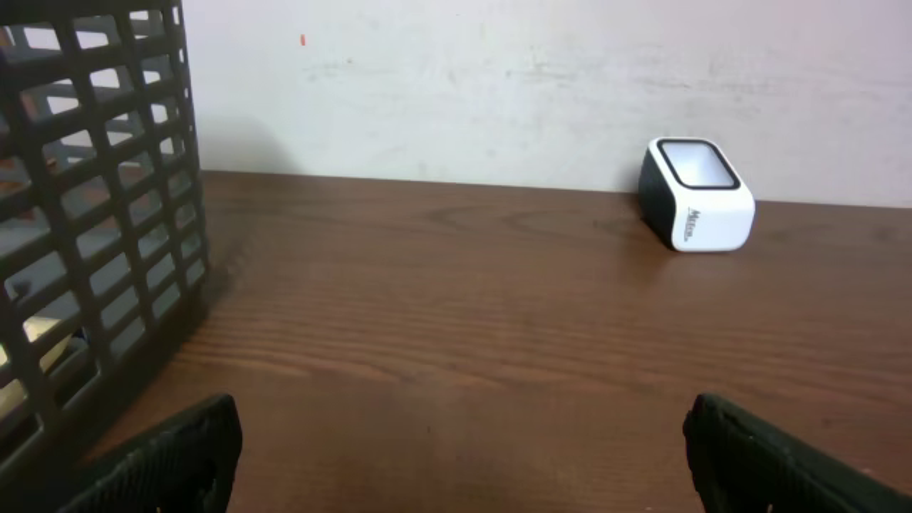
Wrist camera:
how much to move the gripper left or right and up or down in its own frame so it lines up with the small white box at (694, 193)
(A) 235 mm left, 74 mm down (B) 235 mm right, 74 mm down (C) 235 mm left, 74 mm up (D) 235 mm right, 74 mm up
B
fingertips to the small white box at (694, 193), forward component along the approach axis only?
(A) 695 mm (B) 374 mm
B
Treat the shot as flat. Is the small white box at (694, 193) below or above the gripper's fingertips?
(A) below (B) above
B
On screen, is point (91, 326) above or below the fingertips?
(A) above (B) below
A
